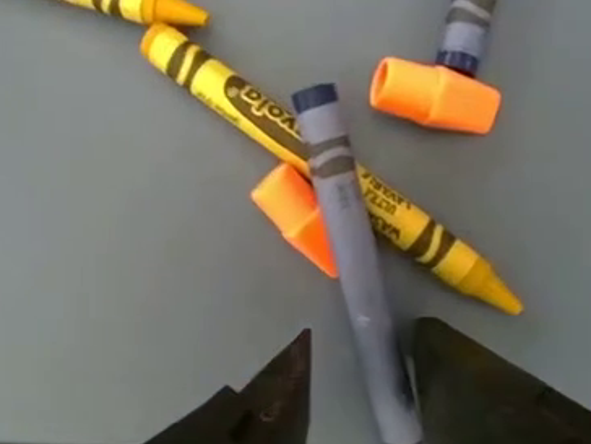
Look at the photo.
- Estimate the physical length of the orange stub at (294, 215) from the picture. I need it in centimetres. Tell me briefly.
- The longest visible dimension of the orange stub at (294, 215) is 2 centimetres.
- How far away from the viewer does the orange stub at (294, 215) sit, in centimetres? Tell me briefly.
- Measured from the camera, the orange stub at (294, 215) is 10 centimetres away.
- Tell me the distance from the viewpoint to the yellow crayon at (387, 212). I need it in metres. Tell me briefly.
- From the viewpoint of this photo, the yellow crayon at (387, 212) is 0.10 metres away.
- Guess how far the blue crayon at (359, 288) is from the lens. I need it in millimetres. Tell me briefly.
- From the viewpoint of this photo, the blue crayon at (359, 288) is 103 millimetres away.
